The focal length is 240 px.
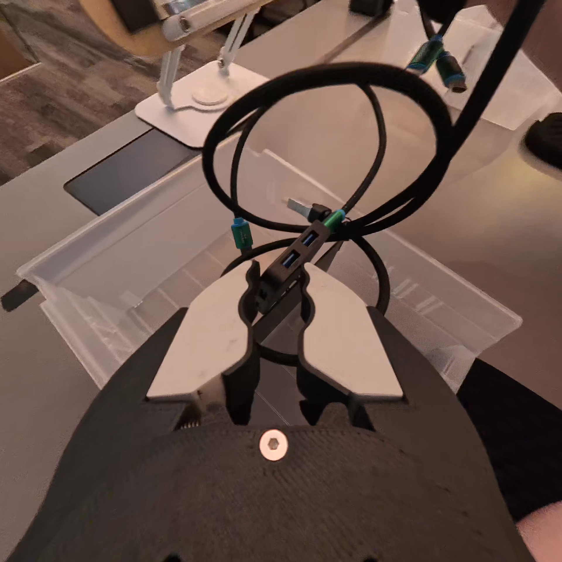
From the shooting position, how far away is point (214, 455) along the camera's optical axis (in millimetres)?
48

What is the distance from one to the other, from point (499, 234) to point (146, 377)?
42.2cm

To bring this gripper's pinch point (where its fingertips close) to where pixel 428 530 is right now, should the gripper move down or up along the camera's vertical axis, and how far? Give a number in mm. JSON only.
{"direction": "down", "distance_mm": 51}

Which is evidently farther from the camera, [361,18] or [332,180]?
[361,18]

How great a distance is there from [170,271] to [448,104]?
0.56 m

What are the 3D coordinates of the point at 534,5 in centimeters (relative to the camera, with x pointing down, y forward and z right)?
(-8.6, 7.4, 7.9)

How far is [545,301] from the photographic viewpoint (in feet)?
0.91

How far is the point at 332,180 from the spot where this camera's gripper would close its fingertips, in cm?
25.8

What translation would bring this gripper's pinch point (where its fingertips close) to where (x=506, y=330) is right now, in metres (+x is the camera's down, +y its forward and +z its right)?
(0.045, 0.028, 0.165)

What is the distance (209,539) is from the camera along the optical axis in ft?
0.13

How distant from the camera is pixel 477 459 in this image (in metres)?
0.05

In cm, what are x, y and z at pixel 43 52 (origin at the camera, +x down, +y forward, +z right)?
(-175.3, 181.2, -182.5)

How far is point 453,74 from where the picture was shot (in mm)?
188

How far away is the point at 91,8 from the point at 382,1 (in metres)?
0.70

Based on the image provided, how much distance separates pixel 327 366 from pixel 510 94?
1.857ft

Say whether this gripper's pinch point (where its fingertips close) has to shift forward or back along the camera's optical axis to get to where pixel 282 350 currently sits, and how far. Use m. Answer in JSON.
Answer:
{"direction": "forward", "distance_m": 0.100}

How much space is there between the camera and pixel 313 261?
0.775 ft

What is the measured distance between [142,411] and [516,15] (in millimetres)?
165

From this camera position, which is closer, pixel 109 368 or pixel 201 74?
pixel 109 368

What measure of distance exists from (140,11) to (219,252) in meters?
0.24

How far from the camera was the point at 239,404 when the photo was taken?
0.22 metres

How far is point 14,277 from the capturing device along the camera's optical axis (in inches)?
10.63

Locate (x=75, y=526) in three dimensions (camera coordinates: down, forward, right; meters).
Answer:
(0.042, 0.040, -0.035)

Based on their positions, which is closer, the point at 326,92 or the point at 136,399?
the point at 136,399

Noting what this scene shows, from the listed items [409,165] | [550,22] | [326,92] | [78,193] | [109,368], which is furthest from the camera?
[326,92]

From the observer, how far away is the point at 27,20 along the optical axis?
201.8cm

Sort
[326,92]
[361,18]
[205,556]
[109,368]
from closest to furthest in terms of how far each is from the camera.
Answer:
1. [205,556]
2. [109,368]
3. [326,92]
4. [361,18]
